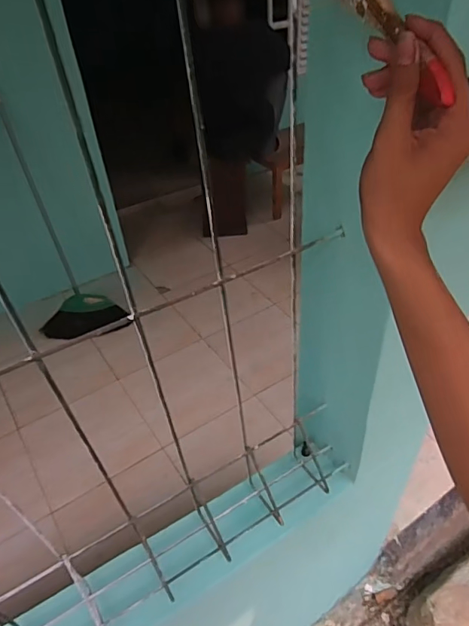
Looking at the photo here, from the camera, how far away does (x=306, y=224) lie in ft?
2.084

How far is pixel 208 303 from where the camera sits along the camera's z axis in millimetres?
2226

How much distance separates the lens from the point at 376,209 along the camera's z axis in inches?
13.64

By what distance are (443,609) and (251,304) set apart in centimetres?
153.6

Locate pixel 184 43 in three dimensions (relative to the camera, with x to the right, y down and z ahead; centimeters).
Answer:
(-3.7, -20.4, 36.3)

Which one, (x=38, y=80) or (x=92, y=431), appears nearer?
(x=92, y=431)

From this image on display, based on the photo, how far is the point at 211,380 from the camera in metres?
2.003

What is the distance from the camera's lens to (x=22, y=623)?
677mm

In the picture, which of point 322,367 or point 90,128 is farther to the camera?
point 90,128

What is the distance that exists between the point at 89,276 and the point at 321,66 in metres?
1.996

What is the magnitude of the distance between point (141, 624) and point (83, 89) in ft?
6.484

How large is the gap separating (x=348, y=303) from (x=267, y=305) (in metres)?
1.691

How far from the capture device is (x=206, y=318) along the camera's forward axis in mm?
2199

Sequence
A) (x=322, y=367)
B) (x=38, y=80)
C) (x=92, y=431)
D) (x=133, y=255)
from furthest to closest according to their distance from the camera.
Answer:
1. (x=133, y=255)
2. (x=38, y=80)
3. (x=92, y=431)
4. (x=322, y=367)

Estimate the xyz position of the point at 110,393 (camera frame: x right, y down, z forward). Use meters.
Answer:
(-0.475, 0.313, 1.772)

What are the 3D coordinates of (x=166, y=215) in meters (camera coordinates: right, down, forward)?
(-0.363, -0.522, 2.546)

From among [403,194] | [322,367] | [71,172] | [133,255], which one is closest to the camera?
[403,194]

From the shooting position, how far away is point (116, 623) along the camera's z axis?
64.8 centimetres

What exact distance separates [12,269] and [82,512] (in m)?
1.217

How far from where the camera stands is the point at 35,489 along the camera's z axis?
1.602 m

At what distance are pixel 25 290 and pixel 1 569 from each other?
1255mm

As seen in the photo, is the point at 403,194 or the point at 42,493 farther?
the point at 42,493

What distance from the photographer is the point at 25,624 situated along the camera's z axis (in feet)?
2.225
